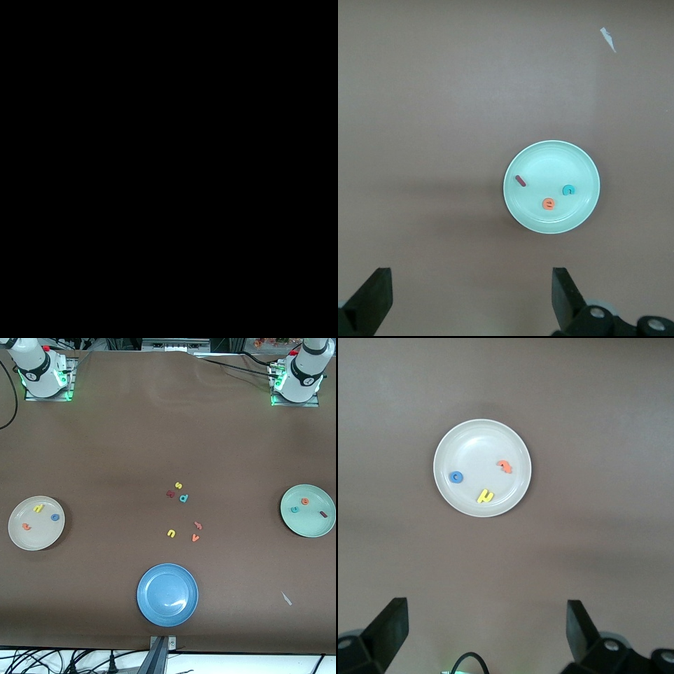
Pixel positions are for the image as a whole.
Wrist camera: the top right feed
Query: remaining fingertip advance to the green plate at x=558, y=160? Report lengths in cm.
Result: About 41.1 centimetres.
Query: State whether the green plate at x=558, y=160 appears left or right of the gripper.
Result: Right.
